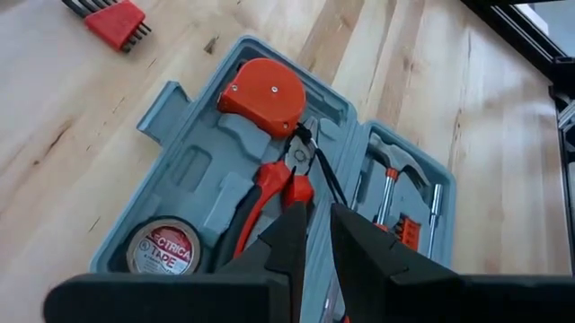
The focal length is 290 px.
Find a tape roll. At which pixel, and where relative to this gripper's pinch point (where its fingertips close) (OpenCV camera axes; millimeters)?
(162, 248), offset (-88, 32, 67)

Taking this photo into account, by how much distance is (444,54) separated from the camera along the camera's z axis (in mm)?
410

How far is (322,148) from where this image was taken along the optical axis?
0.24m

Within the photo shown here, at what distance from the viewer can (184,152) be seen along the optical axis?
20.1 cm

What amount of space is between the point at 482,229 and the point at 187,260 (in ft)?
1.06

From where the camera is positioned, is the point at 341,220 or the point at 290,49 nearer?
the point at 341,220

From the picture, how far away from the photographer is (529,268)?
13.65 inches

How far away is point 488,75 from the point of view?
44.9 cm

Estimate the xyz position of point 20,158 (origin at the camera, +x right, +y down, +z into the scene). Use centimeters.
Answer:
(-15.9, -0.4, 17.0)

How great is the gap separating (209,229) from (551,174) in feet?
1.69

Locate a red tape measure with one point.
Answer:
(265, 94)

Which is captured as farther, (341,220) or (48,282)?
(48,282)

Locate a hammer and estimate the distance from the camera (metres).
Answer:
(394, 175), 0.269 metres

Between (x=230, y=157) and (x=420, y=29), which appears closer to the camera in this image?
(x=230, y=157)

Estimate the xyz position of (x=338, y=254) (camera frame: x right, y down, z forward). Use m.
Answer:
(0.015, 0.028, 0.091)

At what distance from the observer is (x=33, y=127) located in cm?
17.7

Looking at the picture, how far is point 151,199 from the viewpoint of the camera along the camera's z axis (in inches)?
7.15

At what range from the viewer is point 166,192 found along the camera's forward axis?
7.51 inches

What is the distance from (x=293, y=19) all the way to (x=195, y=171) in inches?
7.74

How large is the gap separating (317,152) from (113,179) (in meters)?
0.14
